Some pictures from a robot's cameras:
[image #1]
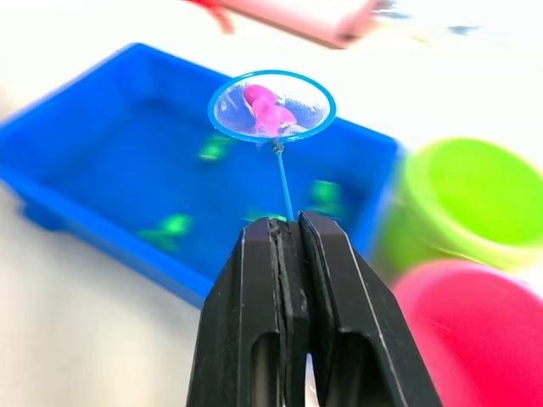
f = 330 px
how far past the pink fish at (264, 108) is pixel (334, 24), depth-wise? Approximately 12.6 inches.
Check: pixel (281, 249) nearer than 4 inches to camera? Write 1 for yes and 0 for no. 1
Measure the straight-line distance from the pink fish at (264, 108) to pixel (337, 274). Approximately 6.0 inches.
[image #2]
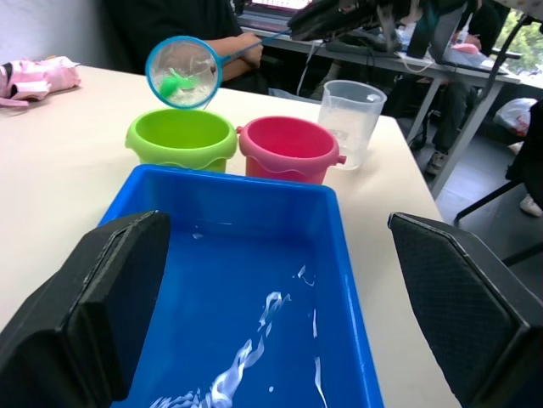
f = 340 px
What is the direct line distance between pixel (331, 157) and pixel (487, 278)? Approximately 11.6 inches.
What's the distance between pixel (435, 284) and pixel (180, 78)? Approximately 14.2 inches.
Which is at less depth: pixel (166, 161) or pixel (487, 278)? Pixel (487, 278).
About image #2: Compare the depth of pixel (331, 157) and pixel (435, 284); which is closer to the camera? Pixel (435, 284).
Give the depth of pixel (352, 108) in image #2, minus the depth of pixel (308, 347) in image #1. 15.1 inches.
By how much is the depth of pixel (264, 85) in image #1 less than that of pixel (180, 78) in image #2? 6.4 inches.
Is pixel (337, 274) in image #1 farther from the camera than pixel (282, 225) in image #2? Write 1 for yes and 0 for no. 0
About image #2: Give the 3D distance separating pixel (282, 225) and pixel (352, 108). Approximately 8.4 inches.
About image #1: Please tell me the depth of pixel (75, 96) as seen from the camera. Approximately 11.4 inches.
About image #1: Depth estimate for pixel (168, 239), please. Approximately 10.5 inches.
